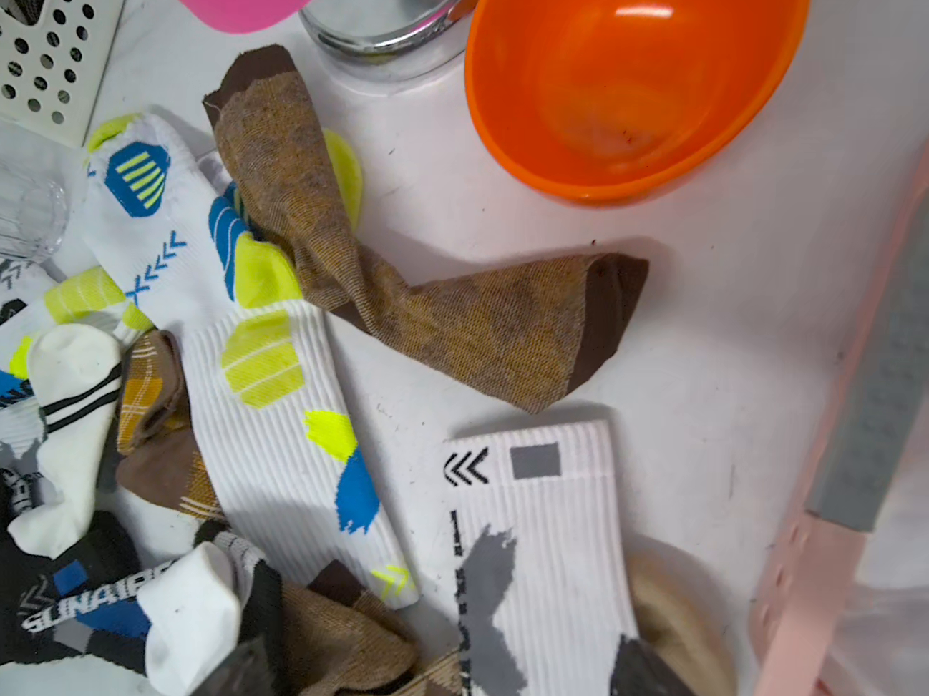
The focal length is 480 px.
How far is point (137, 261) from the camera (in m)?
0.304
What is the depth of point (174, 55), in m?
0.343
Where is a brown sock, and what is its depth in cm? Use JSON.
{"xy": [519, 330], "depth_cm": 21.0}
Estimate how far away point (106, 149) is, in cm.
31.5
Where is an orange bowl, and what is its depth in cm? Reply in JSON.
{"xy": [624, 68], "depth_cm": 20.3}
